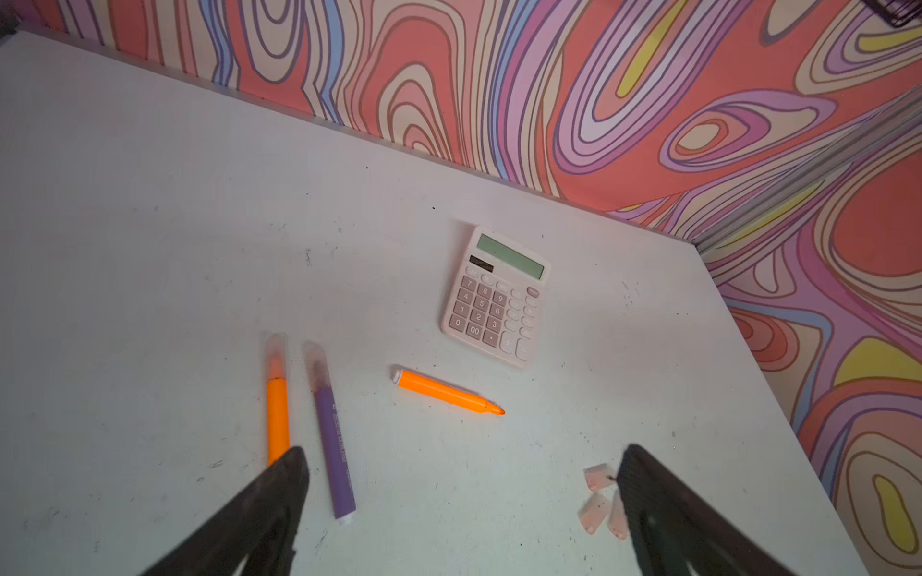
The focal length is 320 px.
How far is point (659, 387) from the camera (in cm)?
47.3
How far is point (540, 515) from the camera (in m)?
0.32
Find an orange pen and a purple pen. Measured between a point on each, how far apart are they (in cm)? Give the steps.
Orange pen: pixel (408, 380), depth ~ 31.3 cm
Purple pen: pixel (315, 358), depth ~ 30.0 cm
Offset in the image plane ~ 8.7 cm
Depth offset = 31.3 - 30.0 = 1.3 cm
Total distance = sqrt(offset in the image plane**2 + depth offset**2) = sqrt(8.7**2 + 1.3**2) = 8.8 cm
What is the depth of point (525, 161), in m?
0.57
